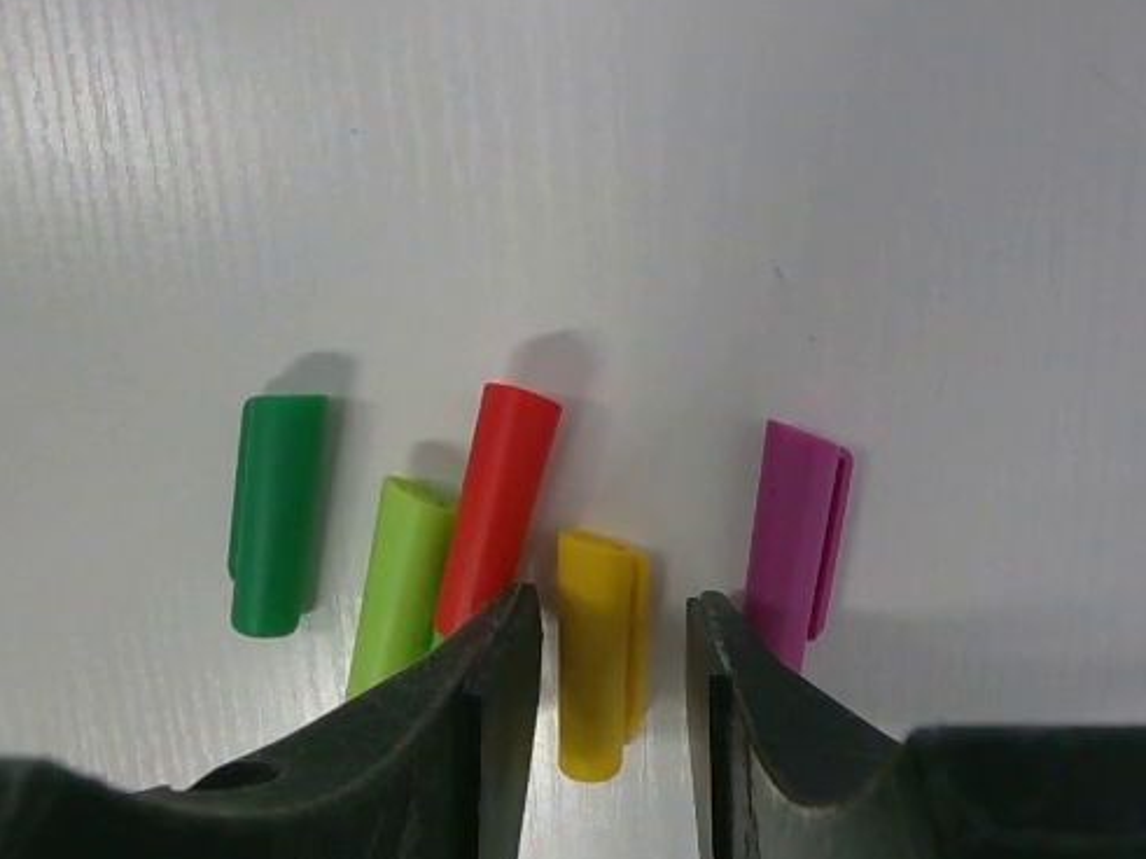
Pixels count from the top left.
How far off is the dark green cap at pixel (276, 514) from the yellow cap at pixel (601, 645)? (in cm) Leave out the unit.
5.7
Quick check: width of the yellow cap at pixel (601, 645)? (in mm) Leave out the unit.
15
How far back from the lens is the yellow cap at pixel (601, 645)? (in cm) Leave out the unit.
15.0
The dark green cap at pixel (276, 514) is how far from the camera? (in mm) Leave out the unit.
148
